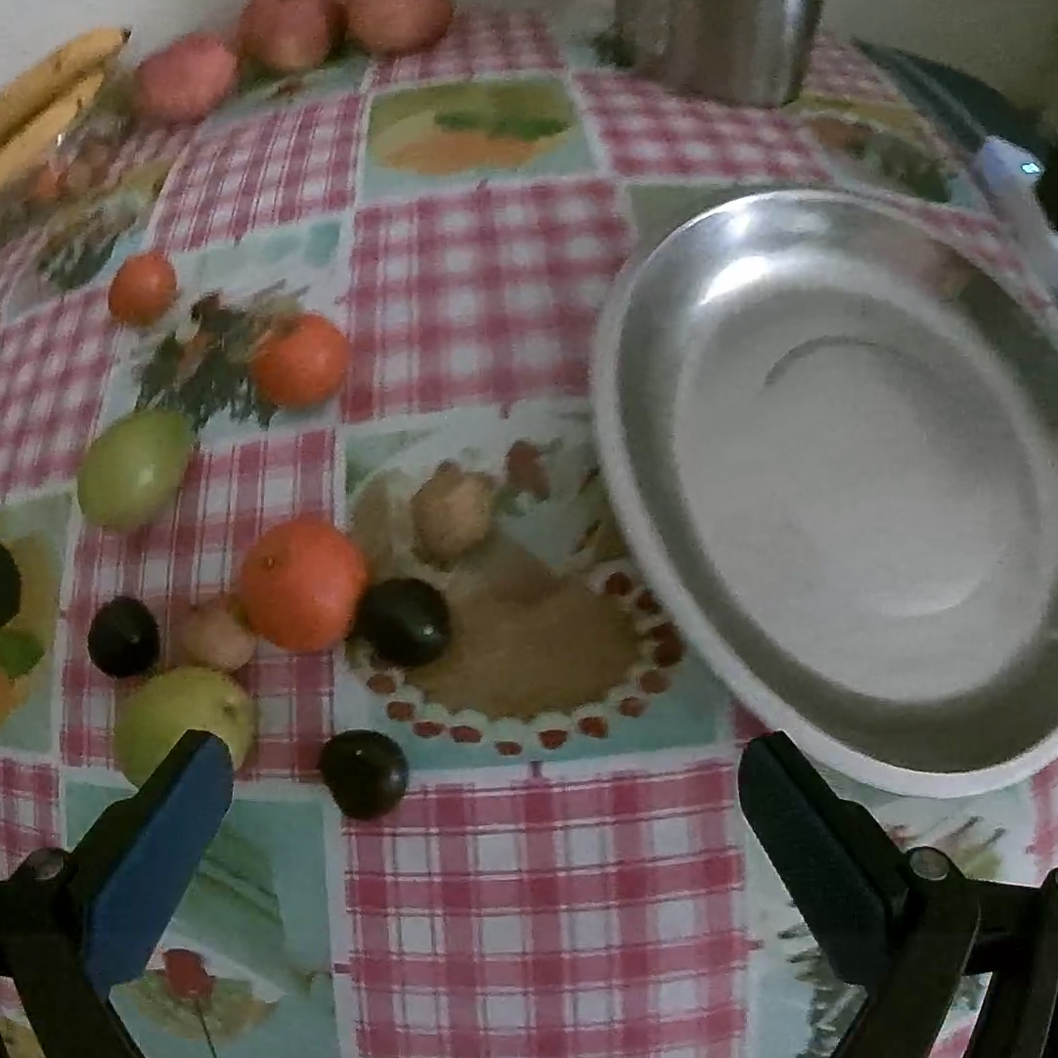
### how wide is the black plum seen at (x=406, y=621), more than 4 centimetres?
No.

